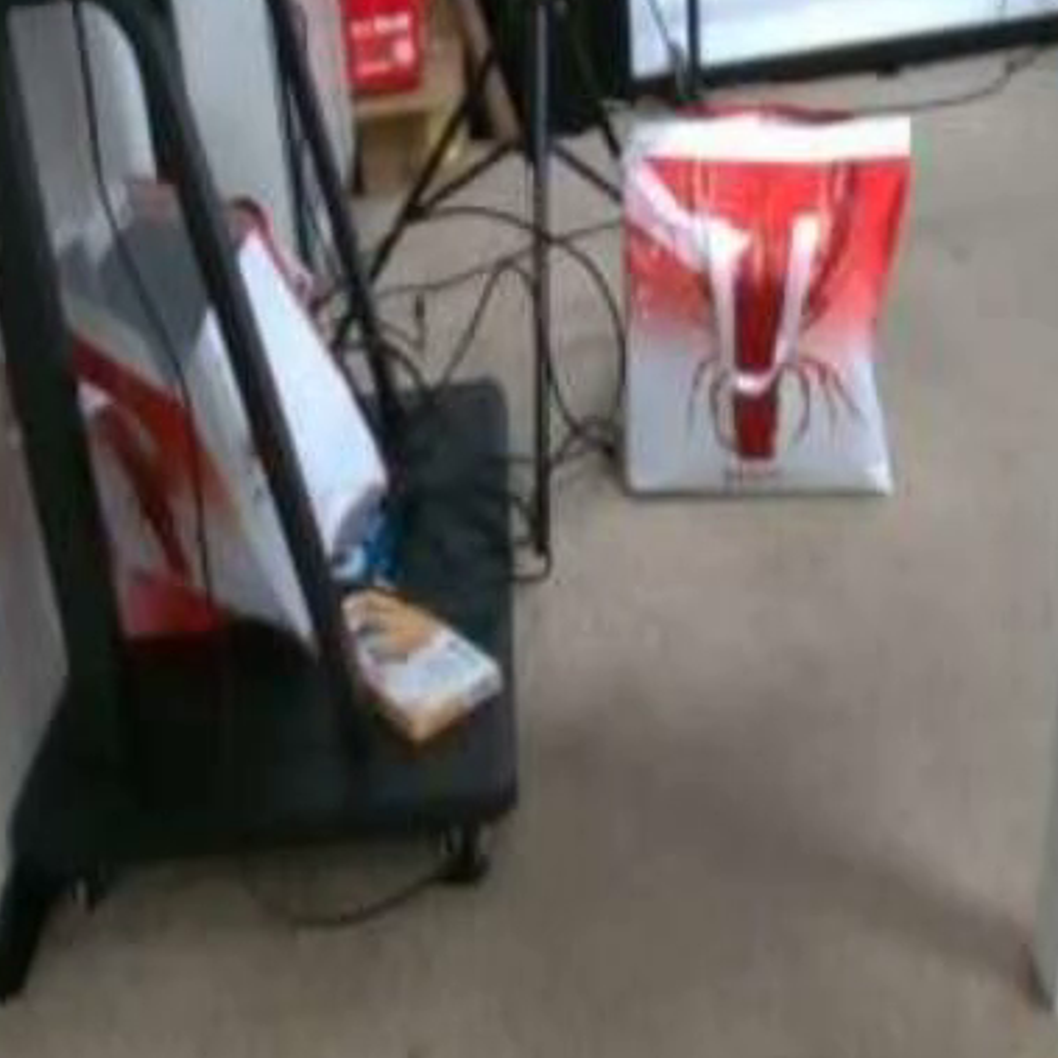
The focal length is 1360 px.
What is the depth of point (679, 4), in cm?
272.0
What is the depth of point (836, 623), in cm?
130.0
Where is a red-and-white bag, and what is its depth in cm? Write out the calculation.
Position in the image: (757, 210)
Endpoints: (627, 299), (881, 302)
Apparent span = sqrt((881 - 627)^2 + (302 - 299)^2) = 254 px
Actual span ≈ 26.0 cm
Distance = focal length * actual span / apparent span = 1360 * 26.0 / 254 = 139.2 cm
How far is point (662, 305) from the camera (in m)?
1.45
